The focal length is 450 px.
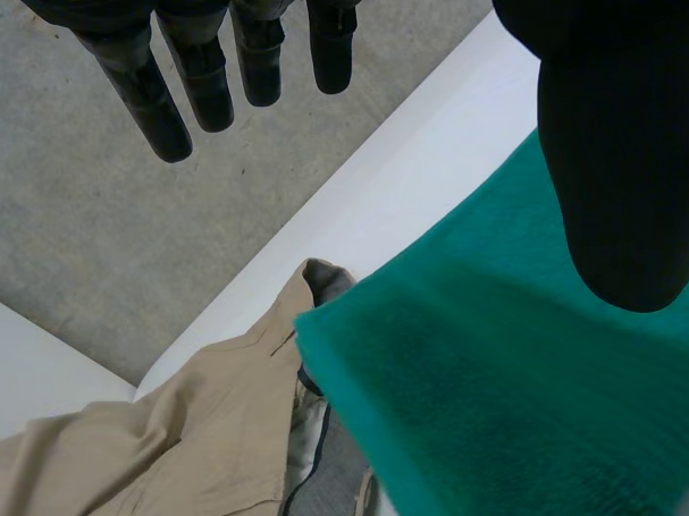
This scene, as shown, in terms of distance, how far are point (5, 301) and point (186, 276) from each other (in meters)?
0.242

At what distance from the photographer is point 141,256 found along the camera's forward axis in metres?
0.646

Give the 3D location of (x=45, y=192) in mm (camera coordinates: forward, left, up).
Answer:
(592, 399, 88)

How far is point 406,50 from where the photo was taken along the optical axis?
2.197ft

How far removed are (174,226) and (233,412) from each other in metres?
0.438

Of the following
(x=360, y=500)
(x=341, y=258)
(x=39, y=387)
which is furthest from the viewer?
(x=39, y=387)

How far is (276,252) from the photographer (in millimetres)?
610

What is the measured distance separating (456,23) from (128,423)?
68.3cm

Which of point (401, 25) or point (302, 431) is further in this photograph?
point (401, 25)

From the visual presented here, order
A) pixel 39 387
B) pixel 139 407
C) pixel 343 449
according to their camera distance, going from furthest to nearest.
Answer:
pixel 39 387 → pixel 139 407 → pixel 343 449

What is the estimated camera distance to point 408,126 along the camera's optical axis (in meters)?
0.568

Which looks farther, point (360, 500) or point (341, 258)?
point (341, 258)

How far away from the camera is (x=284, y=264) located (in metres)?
0.538

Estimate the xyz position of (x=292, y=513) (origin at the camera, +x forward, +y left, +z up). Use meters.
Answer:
(0.203, 0.024, -0.117)

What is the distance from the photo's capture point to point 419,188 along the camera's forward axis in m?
0.404

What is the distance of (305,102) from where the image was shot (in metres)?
0.651

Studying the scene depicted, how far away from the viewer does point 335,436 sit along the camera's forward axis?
0.238m

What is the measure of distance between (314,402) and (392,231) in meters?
0.169

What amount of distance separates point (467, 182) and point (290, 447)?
230 millimetres

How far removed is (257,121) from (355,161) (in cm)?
15.3

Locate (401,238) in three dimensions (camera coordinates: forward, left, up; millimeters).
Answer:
(362, -46, 16)

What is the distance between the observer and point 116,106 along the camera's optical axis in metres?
0.587
